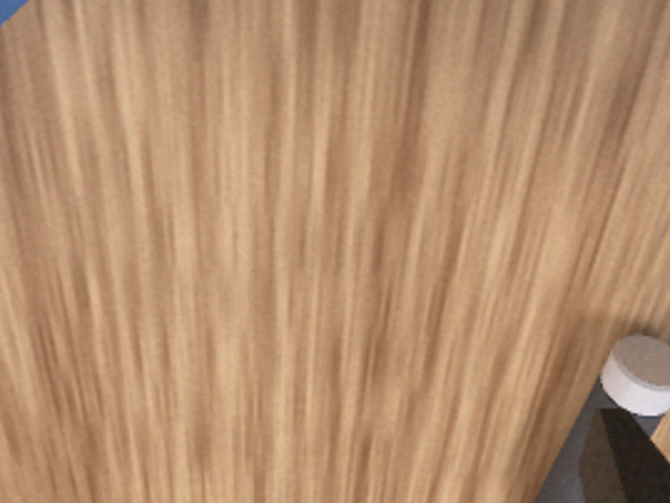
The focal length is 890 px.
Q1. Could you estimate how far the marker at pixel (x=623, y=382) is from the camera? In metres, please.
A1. The marker at pixel (x=623, y=382) appears at a camera distance of 0.221 metres.

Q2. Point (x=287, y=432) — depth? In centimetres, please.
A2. Point (x=287, y=432) appears at a camera distance of 26.0 centimetres.

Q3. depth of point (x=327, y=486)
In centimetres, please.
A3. The depth of point (x=327, y=486) is 27.8 centimetres.

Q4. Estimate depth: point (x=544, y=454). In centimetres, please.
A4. Point (x=544, y=454) lies at roughly 26.7 centimetres from the camera.

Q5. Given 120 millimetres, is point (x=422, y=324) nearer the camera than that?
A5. no

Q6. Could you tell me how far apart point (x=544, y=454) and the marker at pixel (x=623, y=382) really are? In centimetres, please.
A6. The distance of point (x=544, y=454) from the marker at pixel (x=623, y=382) is about 5.4 centimetres.

